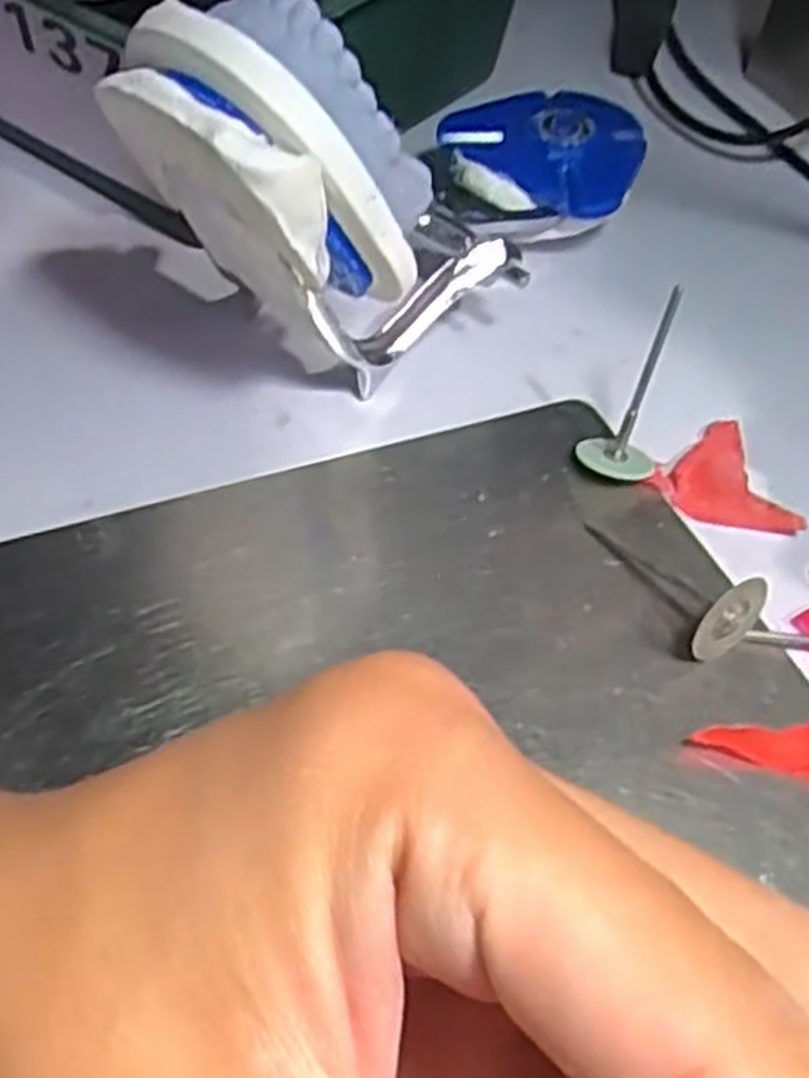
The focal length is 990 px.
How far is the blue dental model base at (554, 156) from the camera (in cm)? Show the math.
Edge pixels: (436, 132), (643, 162)
Actual span: about 6.6 cm
Span in pixels = sqrt((643 - 436)^2 + (162 - 132)^2) = 209 px
Distance = focal length * actual span / span in pixels = 990 * 6.6 / 209 = 31.3 cm
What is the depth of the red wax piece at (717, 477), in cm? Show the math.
Edge pixels: (703, 430), (795, 535)
Actual span: about 3.7 cm
Span in pixels = sqrt((795 - 703)^2 + (535 - 430)^2) = 140 px
Distance = focal length * actual span / span in pixels = 990 * 3.7 / 140 = 26.2 cm
